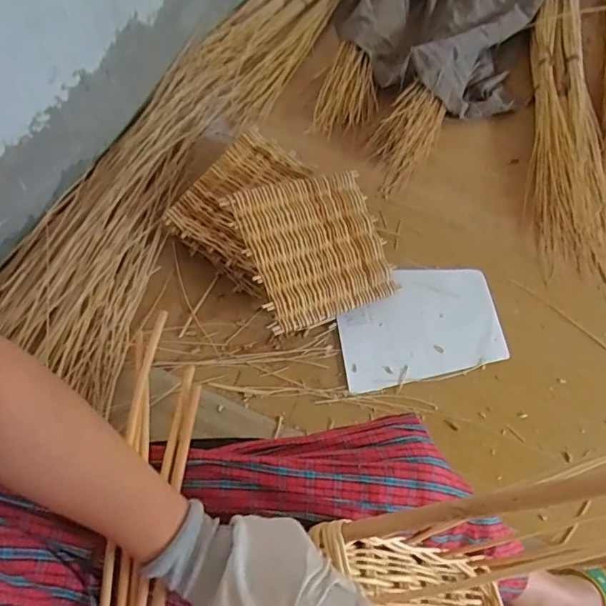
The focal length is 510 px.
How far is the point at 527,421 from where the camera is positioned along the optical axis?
938mm

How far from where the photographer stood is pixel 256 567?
356 mm

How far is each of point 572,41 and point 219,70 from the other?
1002 mm

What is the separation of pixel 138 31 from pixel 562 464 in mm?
1140

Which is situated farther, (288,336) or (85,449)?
(288,336)

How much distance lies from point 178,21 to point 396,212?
64.2 cm

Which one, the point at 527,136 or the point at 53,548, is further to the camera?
the point at 527,136

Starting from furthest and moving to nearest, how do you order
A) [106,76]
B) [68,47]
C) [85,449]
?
1. [106,76]
2. [68,47]
3. [85,449]

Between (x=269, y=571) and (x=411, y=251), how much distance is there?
0.86 meters

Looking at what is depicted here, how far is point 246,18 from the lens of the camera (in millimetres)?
1372

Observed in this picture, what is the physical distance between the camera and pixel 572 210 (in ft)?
3.86

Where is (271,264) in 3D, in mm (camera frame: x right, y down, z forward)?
(-57, -70, 918)

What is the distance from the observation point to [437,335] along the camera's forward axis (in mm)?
1006

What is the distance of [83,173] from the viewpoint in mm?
1036

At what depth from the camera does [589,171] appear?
1238 millimetres

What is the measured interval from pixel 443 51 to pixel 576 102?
386 millimetres

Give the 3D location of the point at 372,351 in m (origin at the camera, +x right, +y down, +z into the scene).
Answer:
(0.133, 0.093, 0.970)

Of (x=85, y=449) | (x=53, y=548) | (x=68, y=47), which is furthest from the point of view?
(x=68, y=47)

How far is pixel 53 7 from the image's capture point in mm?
789

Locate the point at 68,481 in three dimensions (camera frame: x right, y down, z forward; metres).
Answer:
(-0.160, 0.122, 0.348)

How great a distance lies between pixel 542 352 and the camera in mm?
1016

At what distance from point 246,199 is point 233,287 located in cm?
17.9
